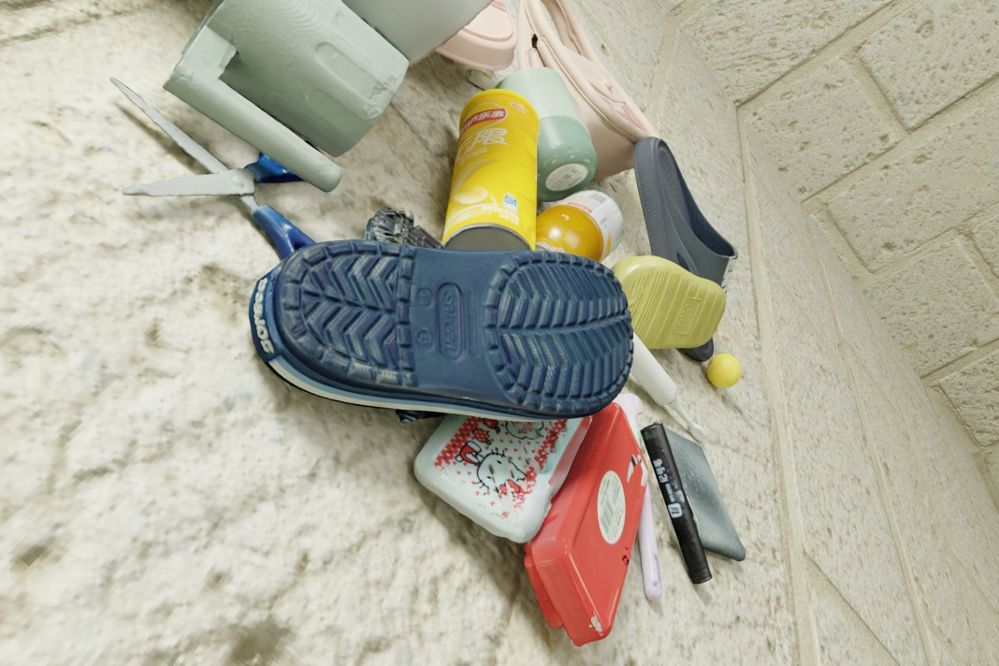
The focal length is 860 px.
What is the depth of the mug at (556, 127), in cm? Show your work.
Edges: (527, 68), (573, 193)
True size parallel to the image plane ~ 13.1 cm
Size in the image = sqrt((573 - 527)**2 + (193 - 68)**2) = 133 px
Depth = focal length * true size / size in the image = 860 * 13.1 / 133 = 84.7 cm
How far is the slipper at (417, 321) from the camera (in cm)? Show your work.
Edges: (249, 318), (632, 342)
True size parallel to the image plane ~ 22.6 cm
Size in the image = sqrt((632 - 249)**2 + (342 - 318)**2) = 384 px
Depth = focal length * true size / size in the image = 860 * 22.6 / 384 = 50.6 cm
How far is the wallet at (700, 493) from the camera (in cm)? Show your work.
Edges: (674, 431), (727, 558)
True size parallel to the image plane ~ 12.5 cm
Size in the image = sqrt((727 - 674)**2 + (558 - 431)**2) = 138 px
Depth = focal length * true size / size in the image = 860 * 12.5 / 138 = 77.9 cm
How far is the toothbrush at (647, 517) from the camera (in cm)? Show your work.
Edges: (626, 392), (658, 601)
True size parallel to the image plane ~ 16.8 cm
Size in the image = sqrt((658 - 626)**2 + (601 - 392)**2) = 211 px
Depth = focal length * true size / size in the image = 860 * 16.8 / 211 = 68.5 cm
